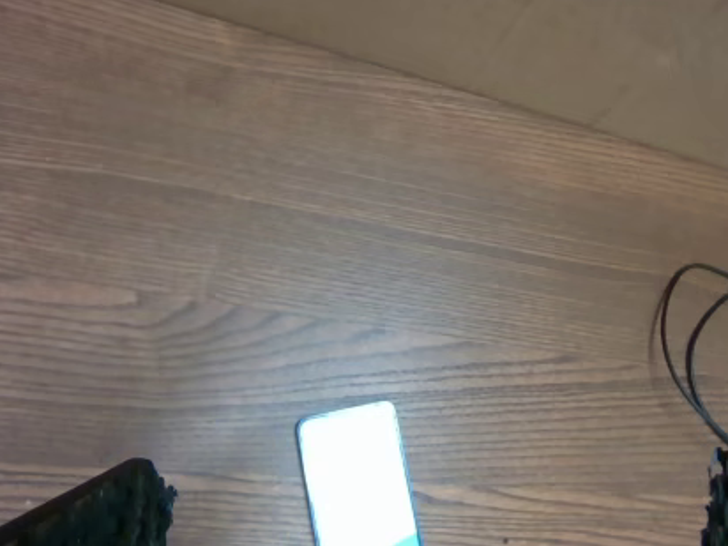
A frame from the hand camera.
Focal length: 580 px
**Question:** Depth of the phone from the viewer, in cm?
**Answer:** 42.9

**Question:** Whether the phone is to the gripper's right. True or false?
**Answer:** False

